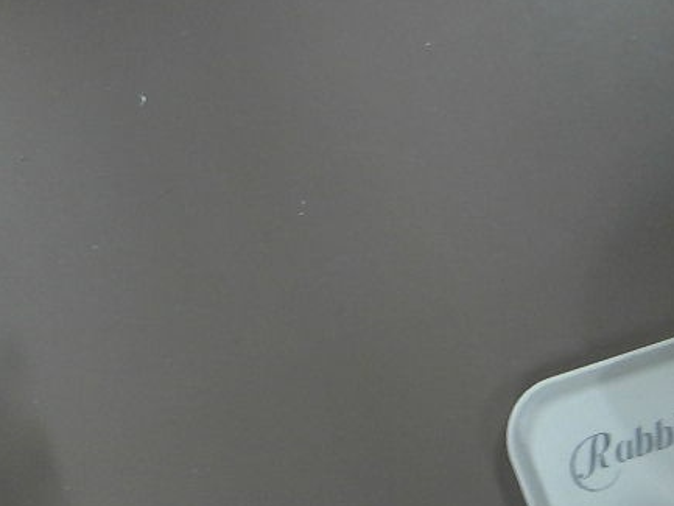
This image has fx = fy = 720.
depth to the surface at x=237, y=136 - 44.2 centimeters
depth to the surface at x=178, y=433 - 40.3 centimeters
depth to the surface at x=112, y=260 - 42.9 centimeters
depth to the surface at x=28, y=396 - 41.4 centimeters
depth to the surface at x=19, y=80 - 46.1 centimeters
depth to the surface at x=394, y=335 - 40.8 centimeters
